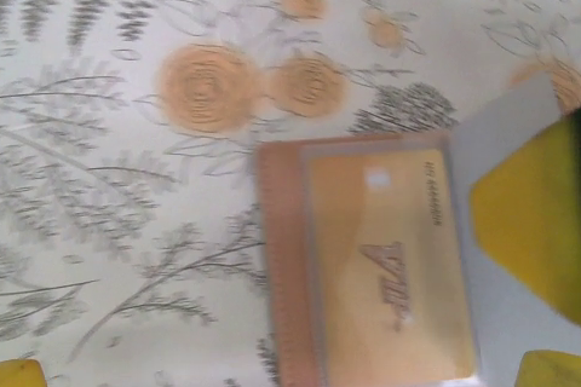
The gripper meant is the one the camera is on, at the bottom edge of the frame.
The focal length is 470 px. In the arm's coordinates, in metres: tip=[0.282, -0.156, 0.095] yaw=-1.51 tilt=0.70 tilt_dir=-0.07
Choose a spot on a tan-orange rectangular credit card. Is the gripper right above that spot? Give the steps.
Tan-orange rectangular credit card: at (392, 323)
Where the gripper would land: (255, 354)
Gap right in the image ≈ 0.049 m
Gap up in the image ≈ 0.010 m
Image right, in the arm's axes = (cos(yaw), sin(yaw)) = (cos(-1.51), sin(-1.51)) = (0.061, -0.998)
Image up, in the arm's axes = (-sin(yaw), cos(yaw)) = (0.998, 0.061)
Move = gap right × image right + gap up × image up = 0.049 × (0.061, -0.998) + 0.010 × (0.998, 0.061) = (0.013, -0.048) m
Target = tip + move = (0.282, -0.156) + (0.013, -0.048) = (0.295, -0.204) m
Length of the move = √(0.013² + (-0.048)²) = 0.050 m
Lined up (within 0.02 m)? 0.050 ≥ 0.02, so no
